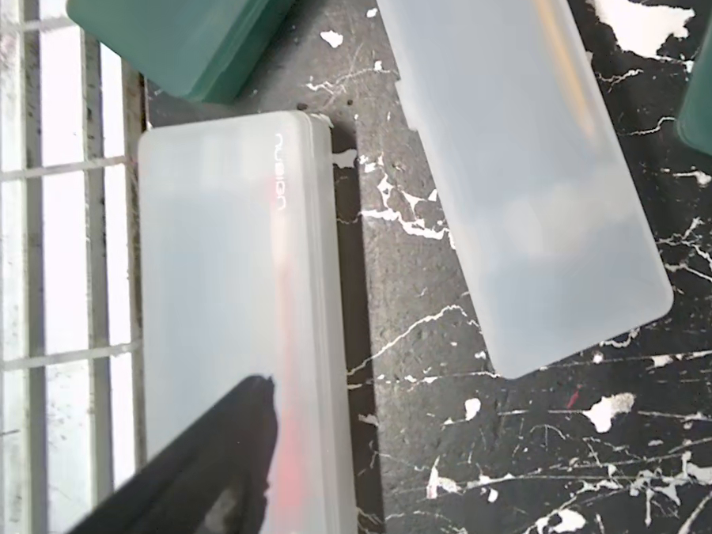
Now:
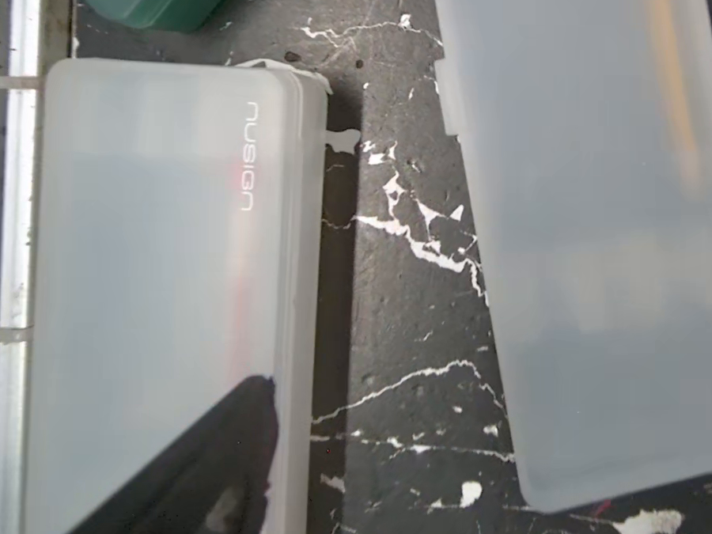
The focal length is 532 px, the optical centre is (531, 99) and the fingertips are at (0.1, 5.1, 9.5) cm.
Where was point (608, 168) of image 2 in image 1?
[526, 138]
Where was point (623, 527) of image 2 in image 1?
[591, 413]
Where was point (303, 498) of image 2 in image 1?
[347, 436]
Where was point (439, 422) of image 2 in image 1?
[441, 356]
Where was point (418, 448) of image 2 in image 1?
[429, 379]
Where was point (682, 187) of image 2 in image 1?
[585, 146]
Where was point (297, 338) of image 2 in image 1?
[328, 310]
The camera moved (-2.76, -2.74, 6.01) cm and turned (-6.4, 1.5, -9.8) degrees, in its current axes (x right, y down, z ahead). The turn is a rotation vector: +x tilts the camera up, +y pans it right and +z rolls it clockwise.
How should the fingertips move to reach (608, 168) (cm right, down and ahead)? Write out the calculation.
In image 1: (526, 138)
Lens distortion: small
Corrected for the turn = (526, 138) rotated by (6.4, -1.5, 9.8) degrees = (511, 76)
Parallax in x = 511 - 608 = -97 px
Pixels from centre = 511 - 531 = -20 px
Depth = (focal length × move right - pixels from centre × move ahead) / parallax = (532 × (-2.76) - (-20) × 6.01) / (-97) = (-1468.32 - (-120.2)) / (-97) = -1348.12 / (-97) = 13.9 cm
Right of the camera = (x - centre x) × depth / focal length = (608 - 531) × 13.9 / 532 = 2.0 cm
Down from the camera = (y - centre y) × depth / focal length = (168 - 99) × 13.9 / 532 = 1.8 cm
From the fingertips = (right, down, depth) - fingertips = (2.0, 1.8, 13.9) - (0.1, 5.1, 9.5) = (1.9, -3.3, 4.4) cm
Would the fingertips close on that exact spot? no
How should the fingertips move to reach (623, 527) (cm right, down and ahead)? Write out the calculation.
In image 1: (591, 413)
Lens distortion: small
Corrected for the turn = (591, 413) rotated by (6.4, -1.5, 9.8) degrees = (528, 341)
Parallax in y = 341 - 527 = -186 px
Pixels from centre = 341 - 99 = 242 px
Depth = (focal length × move down - pixels from centre × move ahead) / parallax = (532 × (-2.74) - 242 × 6.01) / (-186) = (-1457.68 - 1454.42) / (-186) = -2912.1 / (-186) = 15.7 cm
Right of the camera ≈ 2.7 cm
Down from the camera ≈ 11.8 cm
From the fingertips = (right, down, depth) - fingertips = (2.7, 11.8, 15.7) - (0.1, 5.1, 9.5) = (2.6, 6.7, 6.2) cm
Would the fingertips close on that exact spot? no
